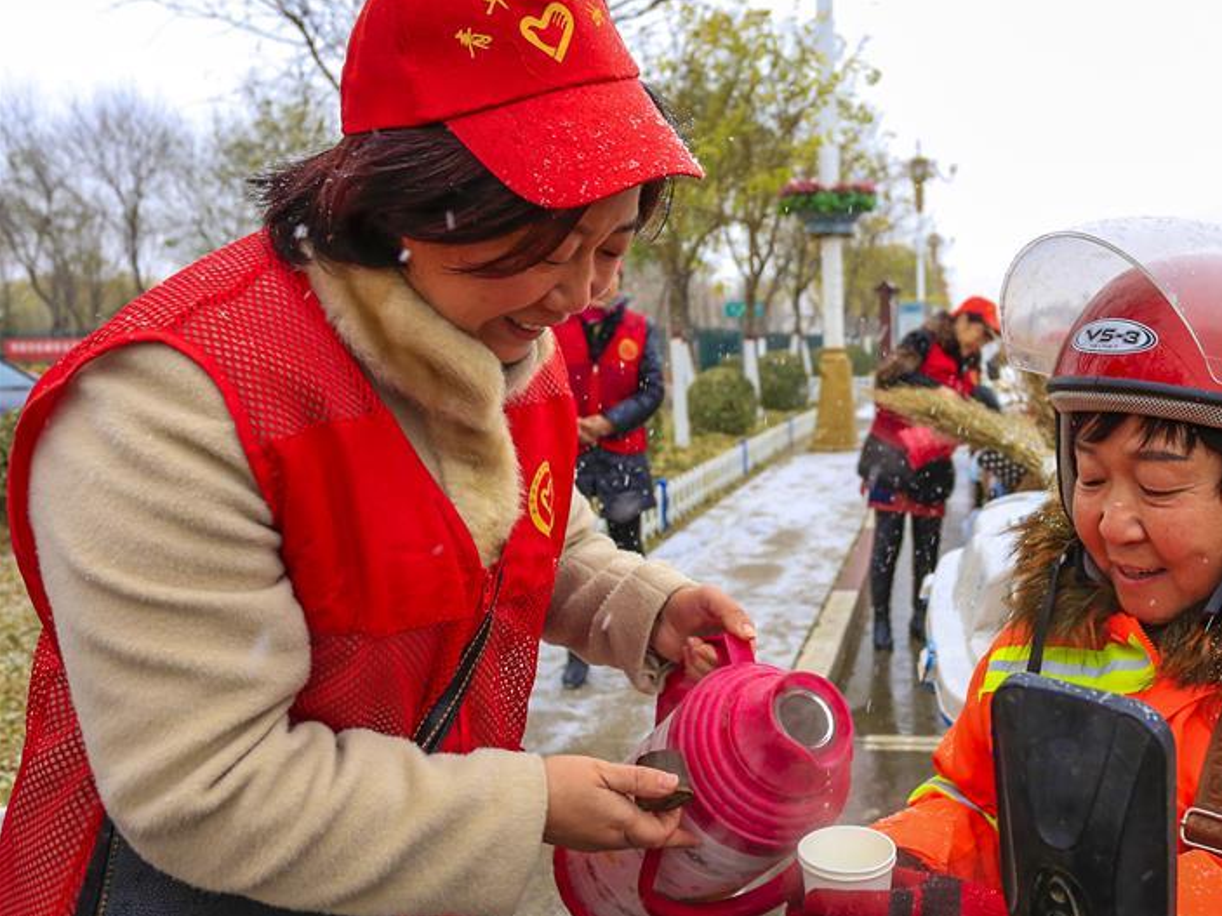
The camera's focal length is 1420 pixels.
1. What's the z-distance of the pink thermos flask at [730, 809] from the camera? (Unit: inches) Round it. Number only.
41
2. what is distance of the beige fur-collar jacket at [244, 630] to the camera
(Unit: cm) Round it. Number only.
86
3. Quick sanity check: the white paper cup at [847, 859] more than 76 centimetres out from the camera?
Yep
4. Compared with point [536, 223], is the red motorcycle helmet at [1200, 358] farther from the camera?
Yep
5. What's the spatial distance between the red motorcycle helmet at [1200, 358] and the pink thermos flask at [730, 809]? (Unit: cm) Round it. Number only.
50
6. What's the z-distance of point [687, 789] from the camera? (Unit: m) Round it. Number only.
1.02
